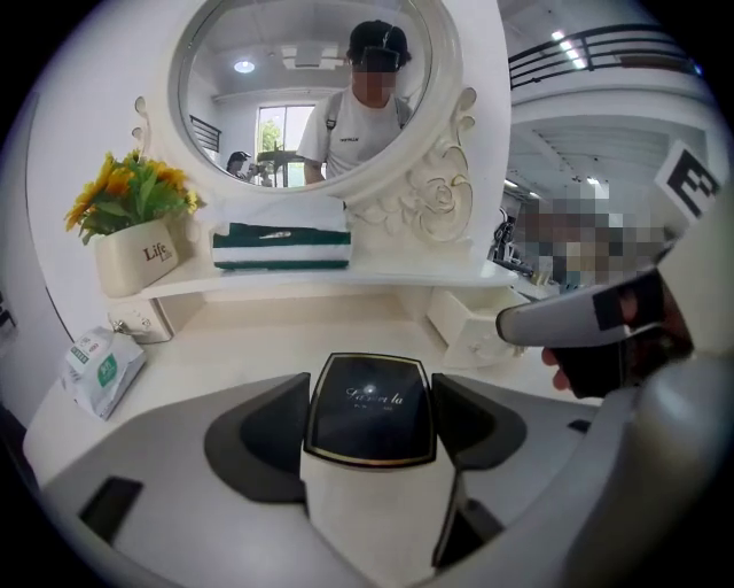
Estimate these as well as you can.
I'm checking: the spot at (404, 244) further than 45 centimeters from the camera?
Nope.
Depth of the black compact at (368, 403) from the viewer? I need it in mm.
Roughly 83 millimeters.
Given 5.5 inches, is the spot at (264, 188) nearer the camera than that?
Nope.
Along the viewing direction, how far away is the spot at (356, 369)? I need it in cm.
Close to 9.7 centimeters.
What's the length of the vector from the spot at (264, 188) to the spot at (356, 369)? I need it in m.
About 0.278 meters apart.
